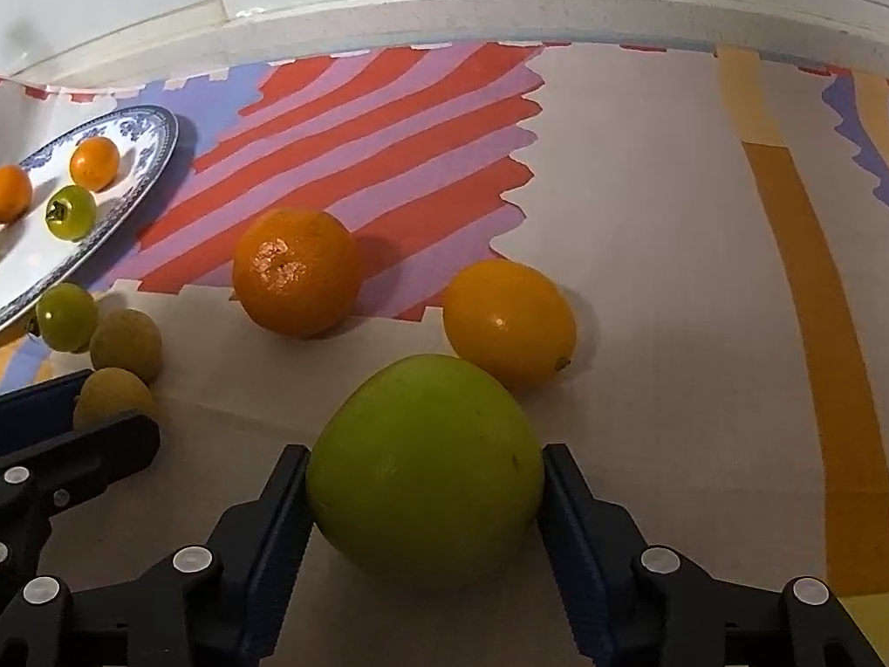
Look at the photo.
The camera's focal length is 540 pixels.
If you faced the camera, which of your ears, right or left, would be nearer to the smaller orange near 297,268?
Right

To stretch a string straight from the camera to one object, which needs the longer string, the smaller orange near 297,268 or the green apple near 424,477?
The smaller orange

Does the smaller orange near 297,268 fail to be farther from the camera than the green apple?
No

